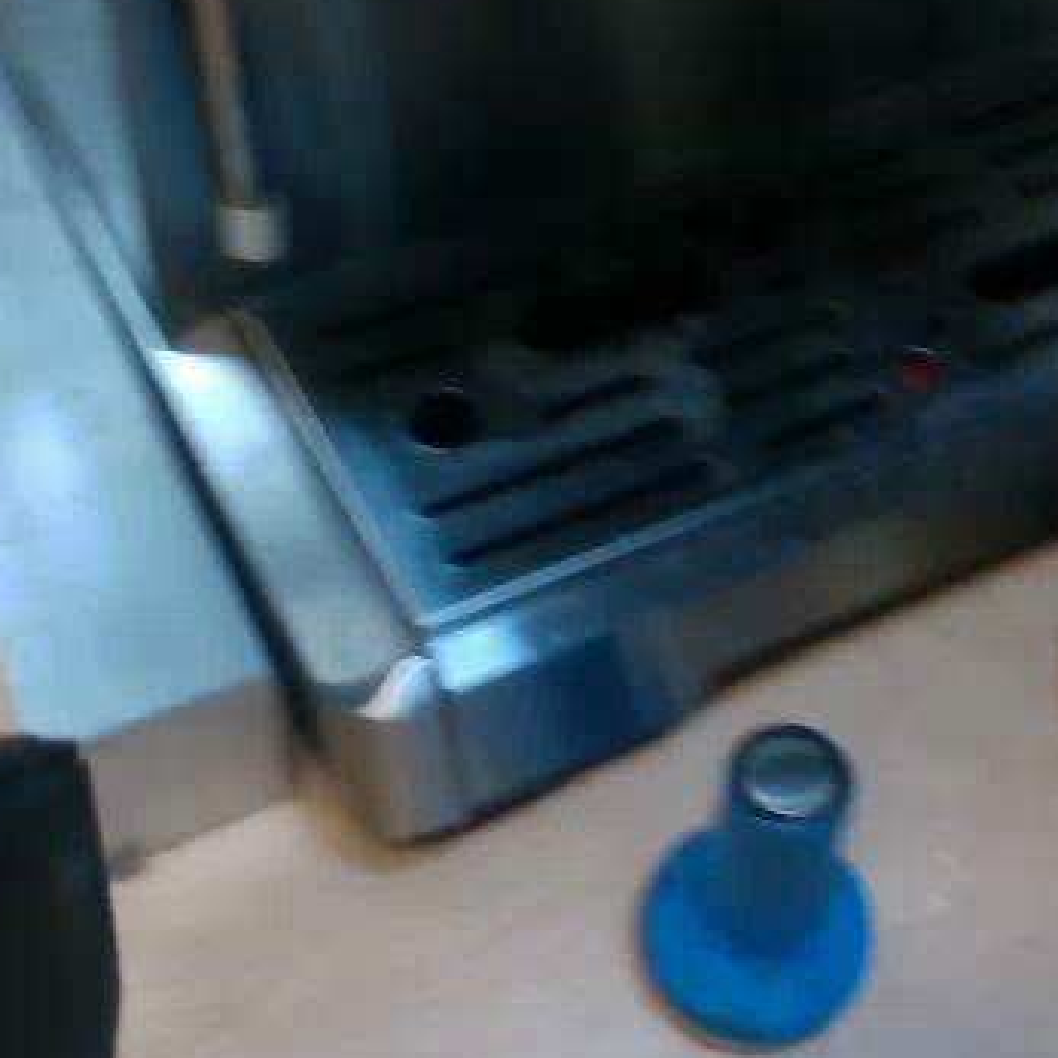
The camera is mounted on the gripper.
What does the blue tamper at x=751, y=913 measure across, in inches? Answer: Around 1.8 inches
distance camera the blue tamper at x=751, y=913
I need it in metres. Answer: Around 0.370 metres
